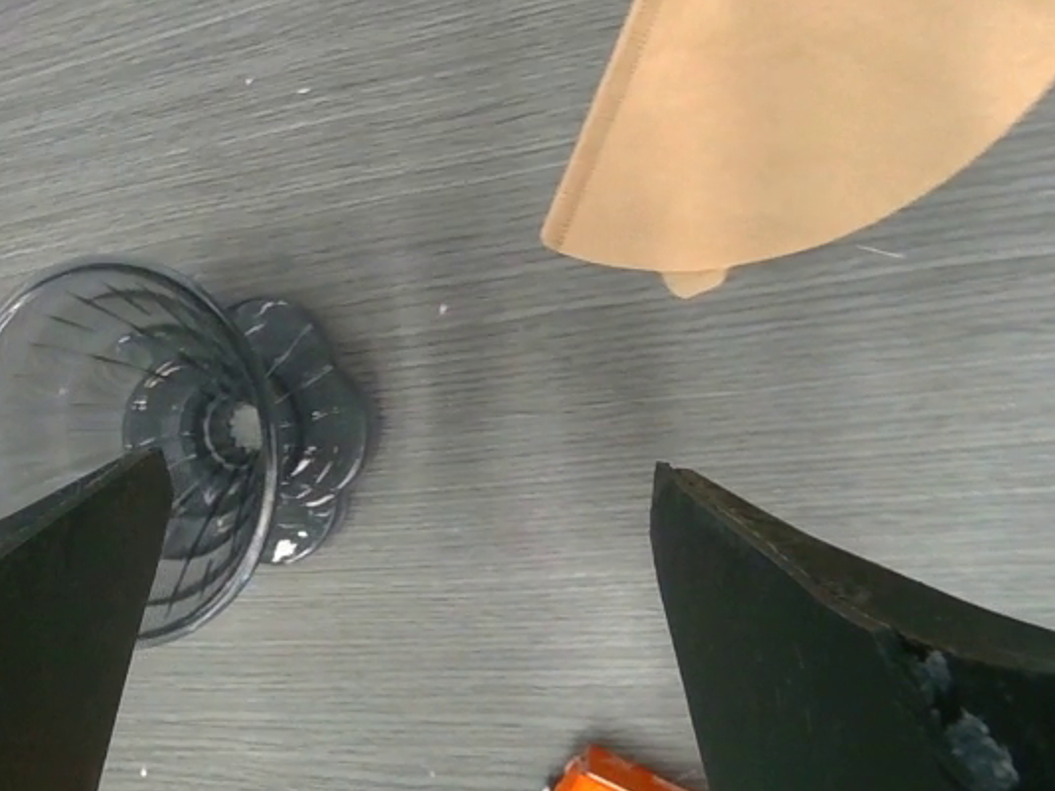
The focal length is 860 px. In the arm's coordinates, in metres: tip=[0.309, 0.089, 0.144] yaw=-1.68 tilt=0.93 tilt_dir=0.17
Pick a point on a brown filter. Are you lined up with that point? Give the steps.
Brown filter: at (832, 58)
Where the gripper would land, going straight down: (550, 434)
Error right in the image ≈ 0.081 m
Error up in the image ≈ 0.111 m
Image right, in the arm's axes = (cos(yaw), sin(yaw)) = (cos(-1.68), sin(-1.68)) = (-0.109, -0.994)
Image up, in the arm's axes = (-sin(yaw), cos(yaw)) = (0.994, -0.109)
Move = error right × image right + error up × image up = 0.081 × (-0.109, -0.994) + 0.111 × (0.994, -0.109) = (0.102, -0.093) m
New position = tip + move = (0.309, 0.089) + (0.102, -0.093) = (0.411, -0.004) m
Length of the move = √(0.102² + (-0.093)²) = 0.138 m
Lined up (within 0.02 m)? 0.138 ≥ 0.02, so no
